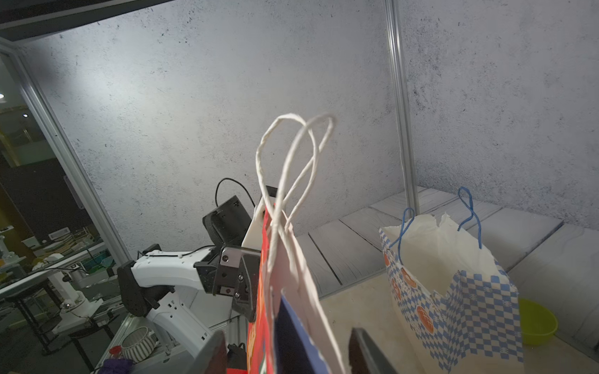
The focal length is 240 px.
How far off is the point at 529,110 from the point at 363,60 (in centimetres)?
42.8

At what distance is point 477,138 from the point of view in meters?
0.645

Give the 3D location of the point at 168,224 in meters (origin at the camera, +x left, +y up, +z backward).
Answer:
(0.404, -0.110, -0.705)

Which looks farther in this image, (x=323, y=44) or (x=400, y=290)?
(x=323, y=44)

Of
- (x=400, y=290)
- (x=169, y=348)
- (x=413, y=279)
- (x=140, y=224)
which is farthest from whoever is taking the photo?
(x=169, y=348)

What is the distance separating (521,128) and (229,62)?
721mm

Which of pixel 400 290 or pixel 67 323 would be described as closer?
pixel 400 290

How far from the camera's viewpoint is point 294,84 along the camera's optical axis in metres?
0.719

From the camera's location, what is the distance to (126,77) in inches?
23.70

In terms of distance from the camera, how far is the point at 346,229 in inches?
33.61

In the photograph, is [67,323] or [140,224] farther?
[67,323]

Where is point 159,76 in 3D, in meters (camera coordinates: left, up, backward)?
(0.368, 0.268, -0.621)

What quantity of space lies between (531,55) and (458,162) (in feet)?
0.928

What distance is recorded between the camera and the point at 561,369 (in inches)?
18.26

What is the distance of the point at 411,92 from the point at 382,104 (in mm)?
95

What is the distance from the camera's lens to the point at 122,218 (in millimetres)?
671

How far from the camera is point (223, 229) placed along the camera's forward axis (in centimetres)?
35.7

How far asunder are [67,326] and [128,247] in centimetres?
76.6

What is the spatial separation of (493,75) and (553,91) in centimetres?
11.5

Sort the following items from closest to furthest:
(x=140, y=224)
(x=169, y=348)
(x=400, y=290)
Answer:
(x=400, y=290) → (x=140, y=224) → (x=169, y=348)

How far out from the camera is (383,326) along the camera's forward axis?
650 millimetres

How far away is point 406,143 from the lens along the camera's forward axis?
83.7cm

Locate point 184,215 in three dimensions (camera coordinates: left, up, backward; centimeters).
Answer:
(35.7, -8.4, -71.3)
